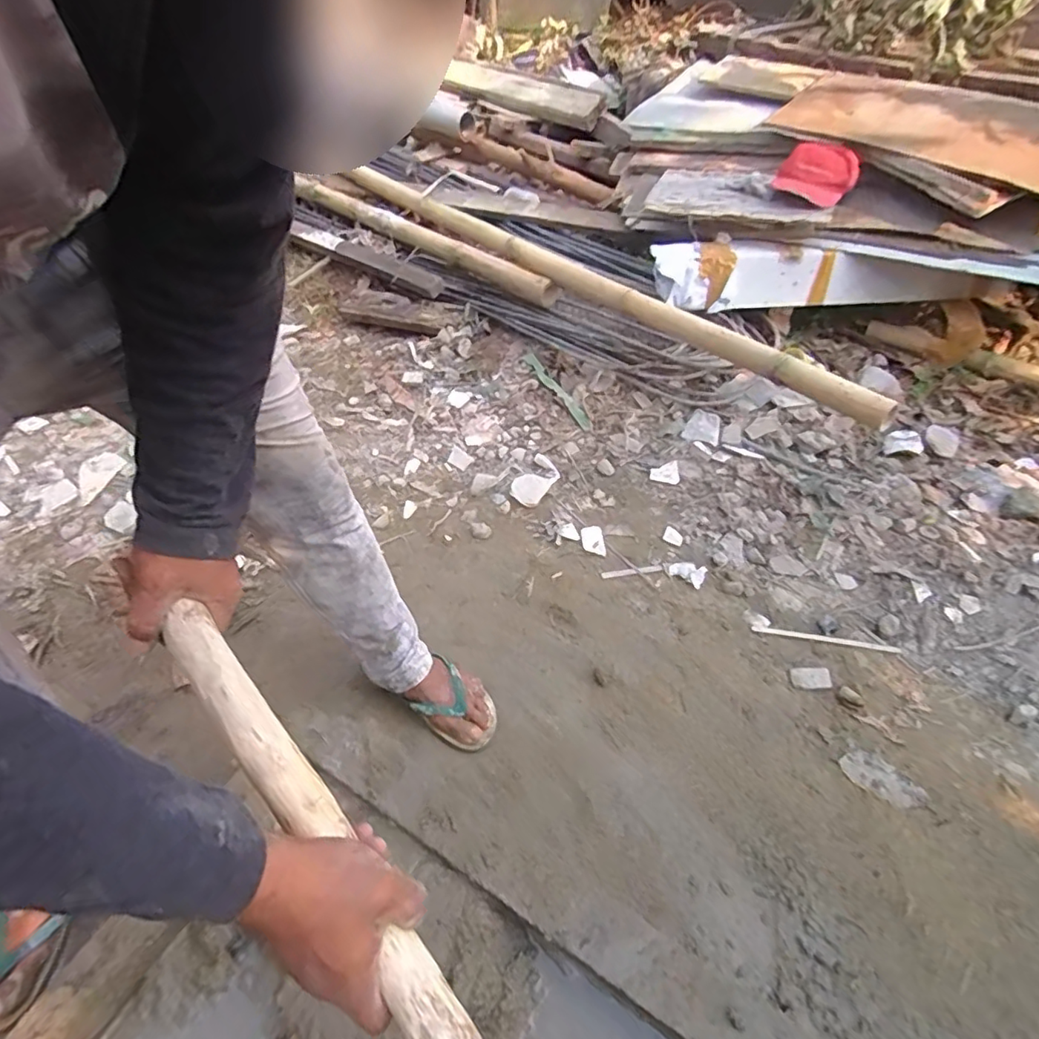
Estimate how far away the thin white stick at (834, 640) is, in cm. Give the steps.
Edges: (750, 628), (901, 651)
Actual span ≈ 28.3 cm
Span in pixels = sqrt((901 - 750)^2 + (651 - 628)^2) = 153 px
Focal length ≈ 560 px
Depth = focal length * actual span / span in pixels = 560 * 28.3 / 153 = 103.6 cm
